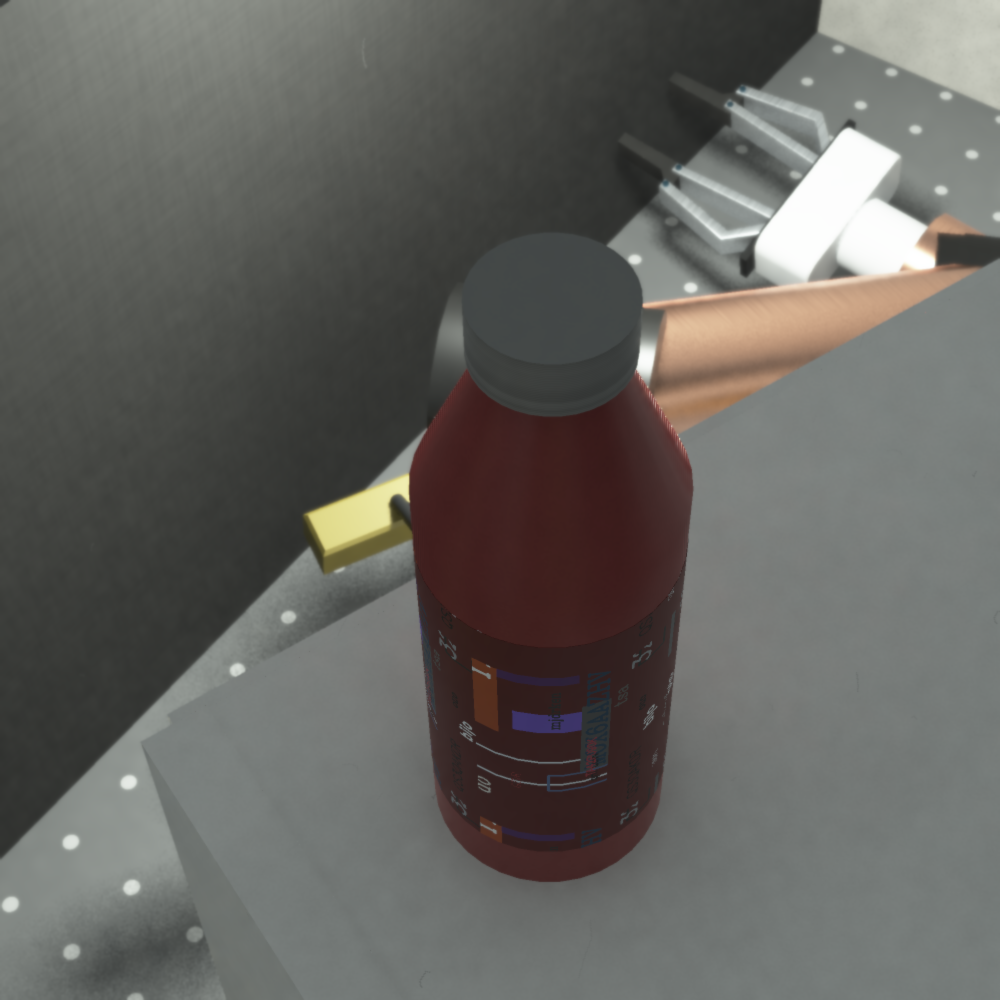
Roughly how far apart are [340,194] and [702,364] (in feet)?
0.781

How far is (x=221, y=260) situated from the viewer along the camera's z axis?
1008 millimetres

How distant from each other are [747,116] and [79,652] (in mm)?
582

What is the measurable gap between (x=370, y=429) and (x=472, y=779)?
0.861 meters

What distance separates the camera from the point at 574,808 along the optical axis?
396 mm

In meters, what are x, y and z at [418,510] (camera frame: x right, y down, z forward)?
(-0.015, 0.002, 0.343)

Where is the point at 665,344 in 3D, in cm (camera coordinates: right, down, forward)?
(8.7, -8.2, 98.4)

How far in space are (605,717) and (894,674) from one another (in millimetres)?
113

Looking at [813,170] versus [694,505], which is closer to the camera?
[694,505]

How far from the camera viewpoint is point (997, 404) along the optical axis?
1.659 feet

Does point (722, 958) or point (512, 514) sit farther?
point (722, 958)

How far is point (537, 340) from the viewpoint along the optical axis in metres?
0.304

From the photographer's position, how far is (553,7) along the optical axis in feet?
3.861

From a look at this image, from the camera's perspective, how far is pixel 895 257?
122.4cm

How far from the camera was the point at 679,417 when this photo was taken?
995 millimetres

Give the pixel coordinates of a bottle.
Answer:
[550, 565]

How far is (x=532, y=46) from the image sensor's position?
117.9 centimetres

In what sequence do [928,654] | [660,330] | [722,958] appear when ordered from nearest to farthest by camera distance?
[722,958], [928,654], [660,330]
